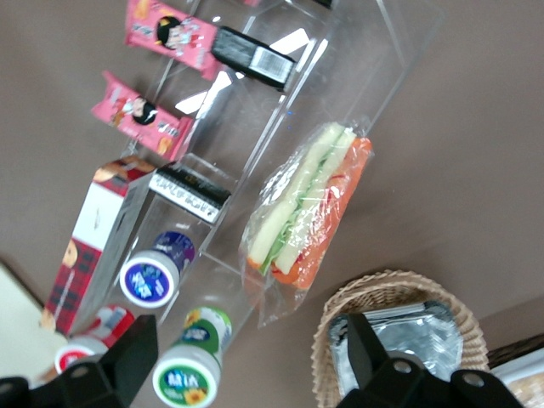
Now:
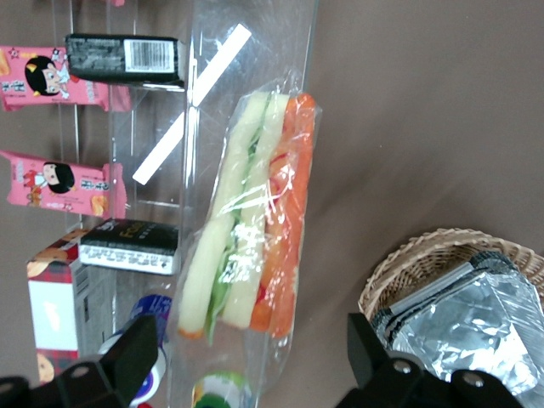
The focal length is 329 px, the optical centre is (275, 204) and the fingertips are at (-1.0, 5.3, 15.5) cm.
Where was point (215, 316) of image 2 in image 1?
[271, 259]
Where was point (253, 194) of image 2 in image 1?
[314, 194]
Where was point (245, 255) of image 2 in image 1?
[296, 231]
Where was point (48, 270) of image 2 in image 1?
[111, 181]
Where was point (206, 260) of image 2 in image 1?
[274, 224]
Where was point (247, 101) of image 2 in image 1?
[328, 128]
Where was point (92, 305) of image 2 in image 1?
[124, 220]
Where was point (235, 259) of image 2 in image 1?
[291, 231]
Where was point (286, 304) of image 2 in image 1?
[310, 271]
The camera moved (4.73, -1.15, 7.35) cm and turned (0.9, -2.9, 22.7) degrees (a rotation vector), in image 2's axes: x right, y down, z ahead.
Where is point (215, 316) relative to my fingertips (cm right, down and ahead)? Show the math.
Same point in image 1: (271, 259)
Lens distortion: small
With the camera's turn undone = (271, 259) rotated by (-0.9, 2.9, -22.7) degrees = (310, 258)
Disparity in x = 310 - 215 = 95 px
Pixels from centre = 310 - 275 = 35 px
Depth = (focal length × move right - pixels from centre × move ahead) / disparity = (329 × 4.73 - 35 × 7.35) / 95 = (1556.17 - 257.25) / 95 = 1298.92 / 95 = 13.7 cm
Right of the camera = (x - centre x) × depth / focal length = (215 - 275) × 13.7 / 329 = -2.5 cm
Down from the camera = (y - centre y) × depth / focal length = (316 - 204) × 13.7 / 329 = 4.7 cm
From the fingertips = (right, down, depth) - fingertips = (-2.5, 4.7, 13.7) - (-1.0, 5.3, 15.5) = (-1.5, -0.6, -1.8) cm
Is that point where the fingertips would close? yes
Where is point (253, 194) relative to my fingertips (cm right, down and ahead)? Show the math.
Same point in image 1: (314, 194)
Lens distortion: small
With the camera's turn undone = (314, 194) rotated by (-0.9, 2.9, -22.7) degrees = (325, 181)
Disparity in x = 325 - 253 = 72 px
Pixels from centre = 325 - 275 = 50 px
Depth = (focal length × move right - pixels from centre × move ahead) / disparity = (329 × 4.73 - 50 × 7.35) / 72 = (1556.17 - 367.5) / 72 = 1188.67 / 72 = 16.5 cm
Right of the camera = (x - centre x) × depth / focal length = (253 - 275) × 16.5 / 329 = -1.1 cm
Down from the camera = (y - centre y) × depth / focal length = (194 - 204) × 16.5 / 329 = -0.5 cm
From the fingertips = (right, down, depth) - fingertips = (-1.1, -0.5, 16.5) - (-1.0, 5.3, 15.5) = (-0.1, -5.8, 1.0) cm
Is that point where the fingertips would close? no
